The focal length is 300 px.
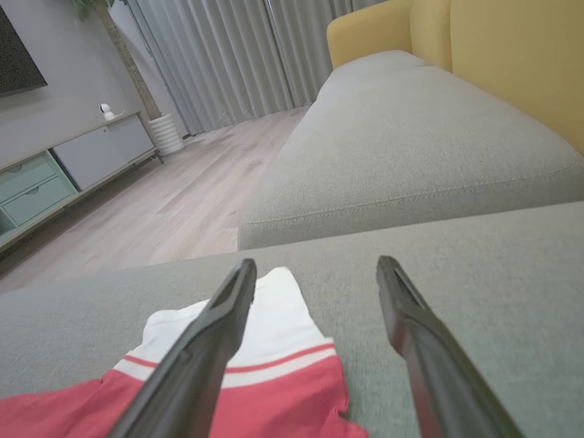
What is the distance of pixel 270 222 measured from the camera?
492 millimetres

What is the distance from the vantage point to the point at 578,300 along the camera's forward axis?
161 mm

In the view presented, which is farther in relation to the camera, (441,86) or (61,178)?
(61,178)

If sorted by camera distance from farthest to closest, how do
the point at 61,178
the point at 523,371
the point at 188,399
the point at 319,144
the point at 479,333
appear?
the point at 61,178
the point at 319,144
the point at 479,333
the point at 523,371
the point at 188,399

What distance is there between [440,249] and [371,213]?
19.3cm

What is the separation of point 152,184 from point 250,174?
0.98 metres

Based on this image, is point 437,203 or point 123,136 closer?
point 437,203

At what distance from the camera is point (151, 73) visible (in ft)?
11.54

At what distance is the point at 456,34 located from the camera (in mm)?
1070

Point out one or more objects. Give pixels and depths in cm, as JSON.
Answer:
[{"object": "low cabinet", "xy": [14, 189], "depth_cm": 178.6}]

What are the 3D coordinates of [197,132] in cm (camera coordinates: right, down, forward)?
(-117.9, -107.3, 394.5)

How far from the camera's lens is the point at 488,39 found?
77.0 centimetres

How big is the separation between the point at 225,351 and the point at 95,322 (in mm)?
295

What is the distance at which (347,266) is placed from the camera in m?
0.26

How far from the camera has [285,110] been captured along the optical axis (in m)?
3.54

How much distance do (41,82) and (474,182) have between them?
115.70 inches

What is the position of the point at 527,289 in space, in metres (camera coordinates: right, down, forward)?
(0.152, 0.045, 0.179)

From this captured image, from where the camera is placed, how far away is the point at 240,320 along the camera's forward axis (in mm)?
87
